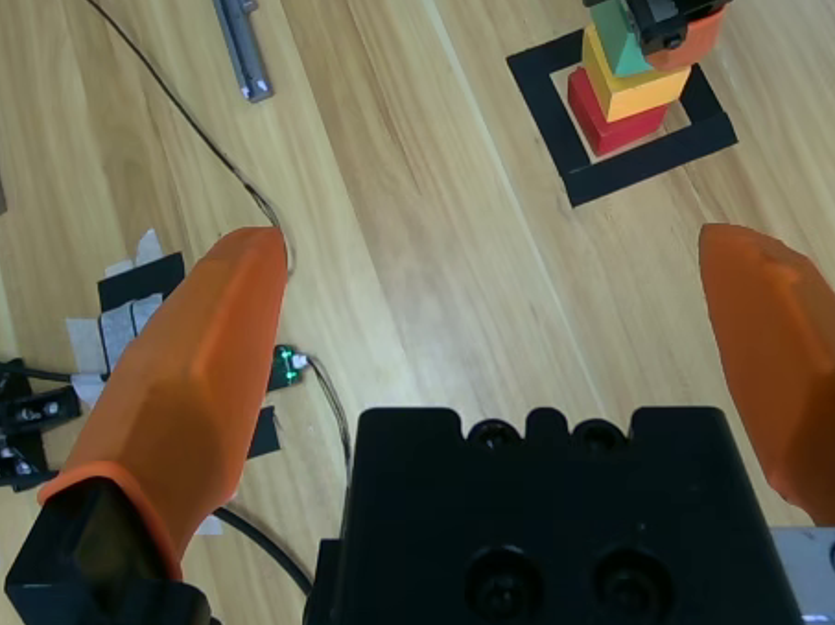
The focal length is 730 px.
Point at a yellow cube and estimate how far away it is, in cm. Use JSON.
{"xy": [625, 94], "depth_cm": 34.8}
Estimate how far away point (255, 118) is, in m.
0.452
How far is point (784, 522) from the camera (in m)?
0.360
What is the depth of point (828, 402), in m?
0.103
